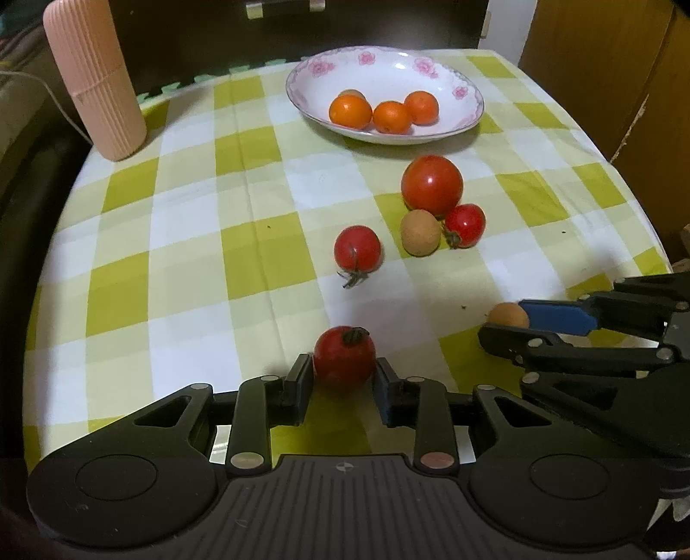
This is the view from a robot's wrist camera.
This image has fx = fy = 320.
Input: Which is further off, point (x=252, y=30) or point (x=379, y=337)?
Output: Point (x=252, y=30) is deeper.
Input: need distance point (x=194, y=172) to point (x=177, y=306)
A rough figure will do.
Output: I get 5 inches.
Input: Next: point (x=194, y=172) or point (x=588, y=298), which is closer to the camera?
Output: Point (x=588, y=298), I think.
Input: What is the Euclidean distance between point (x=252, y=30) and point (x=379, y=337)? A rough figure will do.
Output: Estimated: 15 inches.
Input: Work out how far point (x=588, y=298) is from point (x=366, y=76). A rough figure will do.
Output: 12 inches or so.
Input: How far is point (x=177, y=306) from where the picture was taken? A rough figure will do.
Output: Its depth is about 7 inches.
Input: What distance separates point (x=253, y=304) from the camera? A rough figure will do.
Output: It's about 7 inches away.
